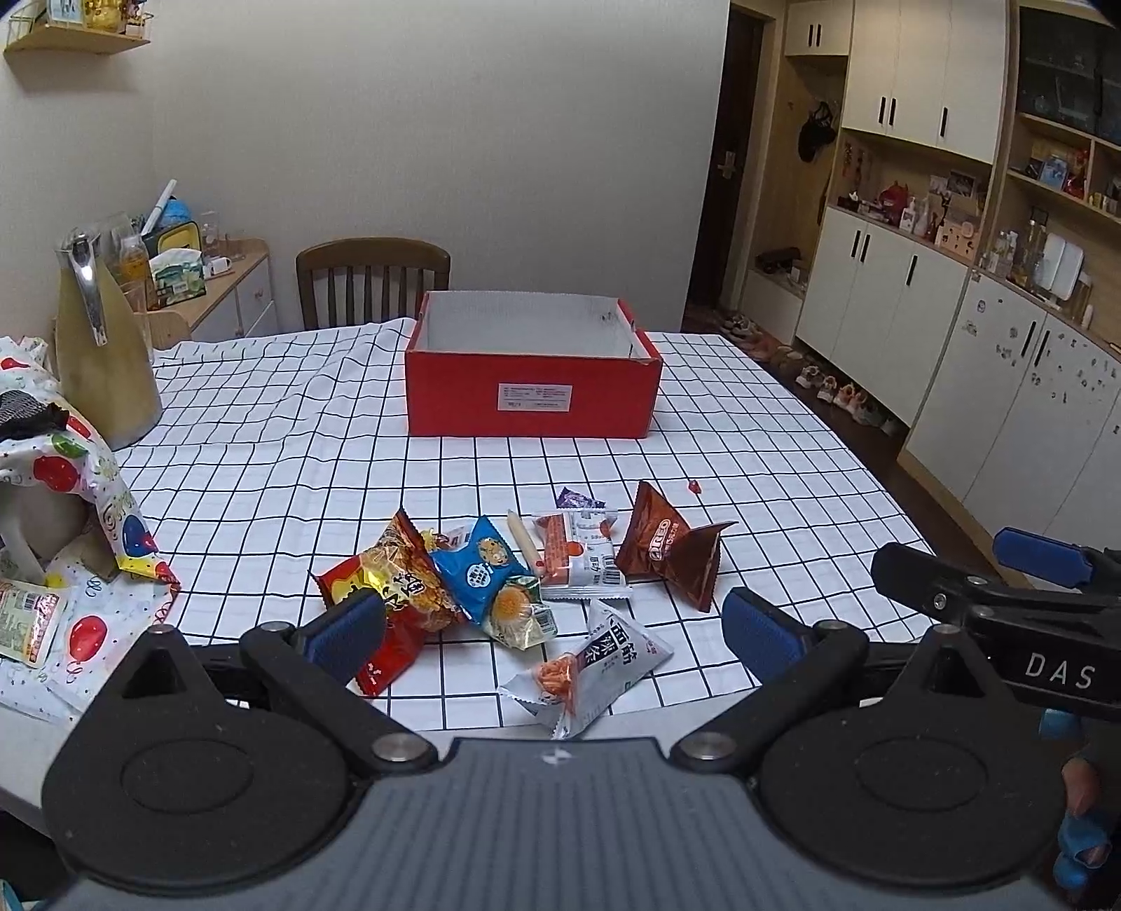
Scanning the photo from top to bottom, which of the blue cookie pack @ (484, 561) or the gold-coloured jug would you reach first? the gold-coloured jug
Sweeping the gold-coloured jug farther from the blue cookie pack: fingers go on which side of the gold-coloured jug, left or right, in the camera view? right
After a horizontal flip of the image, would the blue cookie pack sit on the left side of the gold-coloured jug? yes
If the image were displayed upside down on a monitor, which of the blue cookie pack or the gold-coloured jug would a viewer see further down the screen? the gold-coloured jug
